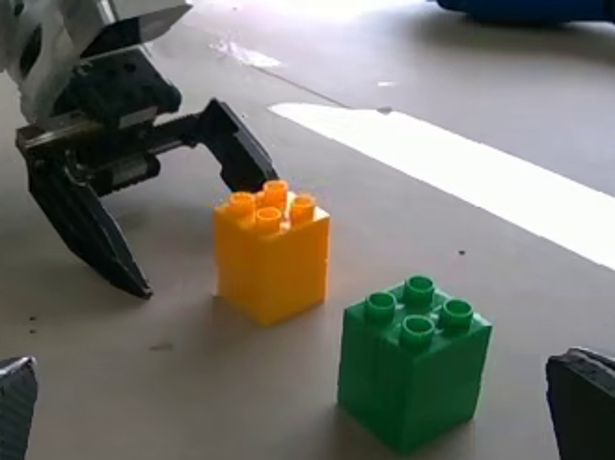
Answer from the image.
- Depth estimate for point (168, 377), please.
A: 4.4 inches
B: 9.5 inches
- B
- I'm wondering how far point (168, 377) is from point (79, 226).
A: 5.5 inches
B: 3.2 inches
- B
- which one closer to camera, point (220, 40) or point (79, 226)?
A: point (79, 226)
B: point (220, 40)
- A
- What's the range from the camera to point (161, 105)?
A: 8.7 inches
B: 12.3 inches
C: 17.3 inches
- B
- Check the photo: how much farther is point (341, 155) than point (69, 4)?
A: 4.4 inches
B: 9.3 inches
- A
